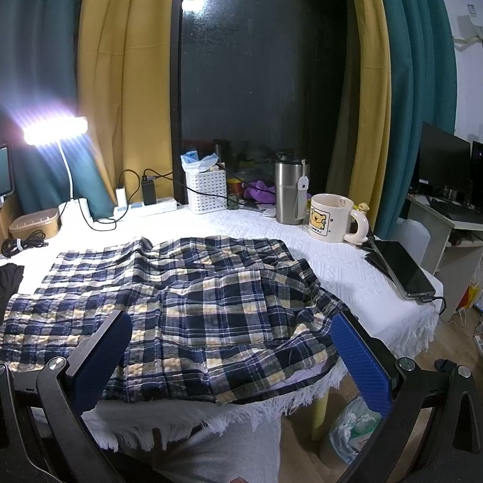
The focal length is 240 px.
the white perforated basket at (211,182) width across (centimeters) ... 10.6
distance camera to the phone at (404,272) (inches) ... 13.4
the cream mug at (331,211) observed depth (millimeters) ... 453
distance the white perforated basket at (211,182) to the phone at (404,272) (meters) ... 0.506
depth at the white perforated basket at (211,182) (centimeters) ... 62.2
